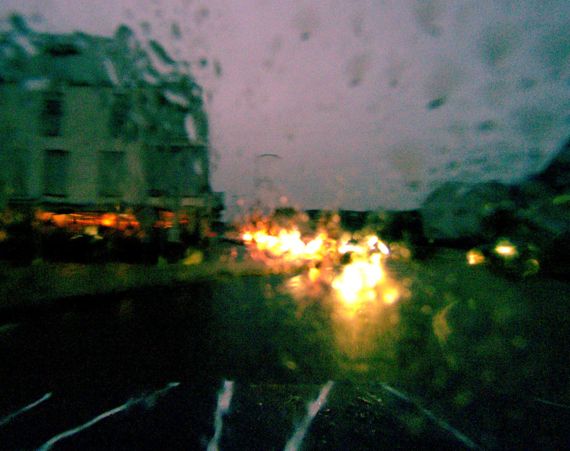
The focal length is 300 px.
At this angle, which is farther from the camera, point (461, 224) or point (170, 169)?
point (461, 224)

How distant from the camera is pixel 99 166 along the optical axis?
14.4 metres

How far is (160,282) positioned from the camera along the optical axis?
8.46m

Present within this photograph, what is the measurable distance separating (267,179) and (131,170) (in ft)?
46.7

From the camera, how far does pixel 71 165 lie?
14.7 meters

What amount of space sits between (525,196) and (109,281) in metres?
58.3

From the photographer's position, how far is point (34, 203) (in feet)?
36.5

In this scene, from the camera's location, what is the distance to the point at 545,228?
41243 mm

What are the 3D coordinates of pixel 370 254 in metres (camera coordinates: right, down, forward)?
(4.34, 1.60, 17.53)

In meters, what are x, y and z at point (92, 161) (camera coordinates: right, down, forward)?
(-10.15, -3.35, 14.25)

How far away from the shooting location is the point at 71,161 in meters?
14.0

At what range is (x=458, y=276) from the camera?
12.1 m

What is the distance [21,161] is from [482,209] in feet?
171

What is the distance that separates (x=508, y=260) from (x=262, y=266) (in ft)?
27.9

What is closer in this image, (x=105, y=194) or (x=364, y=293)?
(x=364, y=293)

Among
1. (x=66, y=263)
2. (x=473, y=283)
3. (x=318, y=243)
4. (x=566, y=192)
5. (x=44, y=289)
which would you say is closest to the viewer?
(x=44, y=289)

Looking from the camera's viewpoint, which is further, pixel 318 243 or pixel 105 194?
pixel 318 243

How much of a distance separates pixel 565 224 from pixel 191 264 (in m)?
42.5

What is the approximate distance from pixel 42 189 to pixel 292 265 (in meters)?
13.4

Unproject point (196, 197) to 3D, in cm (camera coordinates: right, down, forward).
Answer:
(-477, -148, 1538)

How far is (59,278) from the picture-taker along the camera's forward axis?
816cm

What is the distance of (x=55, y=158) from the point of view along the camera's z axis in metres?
13.9

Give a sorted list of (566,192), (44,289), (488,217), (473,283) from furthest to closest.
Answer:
(488,217), (566,192), (473,283), (44,289)
